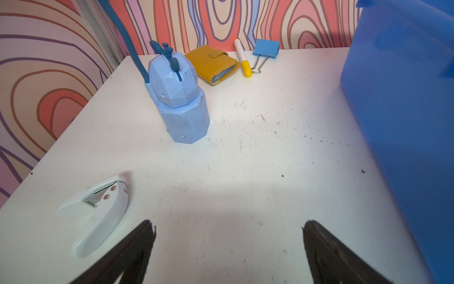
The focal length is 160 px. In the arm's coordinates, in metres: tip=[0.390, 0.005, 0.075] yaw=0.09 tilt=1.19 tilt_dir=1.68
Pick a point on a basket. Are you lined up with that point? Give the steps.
Basket: at (404, 110)
Going straight down, the gripper lands at: (231, 249)
Gap right in the picture ~ 0.162 m
Gap up in the picture ~ 0.088 m
Picture right, in the arm's axes = (cos(yaw), sin(yaw)) = (cos(0.09), sin(0.09)) = (0.996, 0.090)
Picture up, in the arm's axes = (-sin(yaw), cos(yaw)) = (-0.090, 0.996)
Move = gap right * picture right + gap up * picture up = 0.162 * (0.996, 0.090) + 0.088 * (-0.090, 0.996) = (0.153, 0.102) m
Target = tip + move = (0.390, 0.005) + (0.153, 0.102) = (0.543, 0.107) m
Distance to move = sqrt(0.153**2 + 0.102**2) = 0.184 m
Lined up (within 0.02 m)? 0.184 >= 0.02, so no
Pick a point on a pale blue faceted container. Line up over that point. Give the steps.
Pale blue faceted container: at (176, 98)
Going straight down, the gripper lands at: (231, 249)
Gap right in the picture ~ -0.052 m
Gap up in the picture ~ 0.113 m
Picture right, in the arm's axes = (cos(yaw), sin(yaw)) = (cos(0.09), sin(0.09)) = (0.996, 0.090)
Picture up, in the arm's axes = (-sin(yaw), cos(yaw)) = (-0.090, 0.996)
Move = gap right * picture right + gap up * picture up = -0.052 * (0.996, 0.090) + 0.113 * (-0.090, 0.996) = (-0.062, 0.108) m
Target = tip + move = (0.390, 0.005) + (-0.062, 0.108) = (0.328, 0.113) m
Distance to move = sqrt((-0.062)**2 + 0.108**2) = 0.125 m
Lined up already (within 0.02 m)? 0.125 >= 0.02, so no
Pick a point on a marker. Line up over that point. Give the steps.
Marker: at (241, 58)
Going straight down, the gripper lands at: (231, 249)
Gap right in the picture ~ 0.028 m
Gap up in the picture ~ 0.309 m
Picture right, in the arm's axes = (cos(yaw), sin(yaw)) = (cos(0.09), sin(0.09)) = (0.996, 0.090)
Picture up, in the arm's axes = (-sin(yaw), cos(yaw)) = (-0.090, 0.996)
Move = gap right * picture right + gap up * picture up = 0.028 * (0.996, 0.090) + 0.309 * (-0.090, 0.996) = (0.000, 0.310) m
Target = tip + move = (0.390, 0.005) + (0.000, 0.310) = (0.390, 0.315) m
Distance to move = sqrt(0.000**2 + 0.310**2) = 0.310 m
Lined up already (within 0.02 m)? 0.310 >= 0.02, so no
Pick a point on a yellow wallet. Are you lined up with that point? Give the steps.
Yellow wallet: at (212, 65)
Going straight down, the gripper lands at: (231, 249)
Gap right in the picture ~ -0.030 m
Gap up in the picture ~ 0.270 m
Picture right, in the arm's axes = (cos(yaw), sin(yaw)) = (cos(0.09), sin(0.09)) = (0.996, 0.090)
Picture up, in the arm's axes = (-sin(yaw), cos(yaw)) = (-0.090, 0.996)
Move = gap right * picture right + gap up * picture up = -0.030 * (0.996, 0.090) + 0.270 * (-0.090, 0.996) = (-0.054, 0.266) m
Target = tip + move = (0.390, 0.005) + (-0.054, 0.266) = (0.336, 0.271) m
Distance to move = sqrt((-0.054)**2 + 0.266**2) = 0.271 m
Lined up (within 0.02 m)? 0.271 >= 0.02, so no
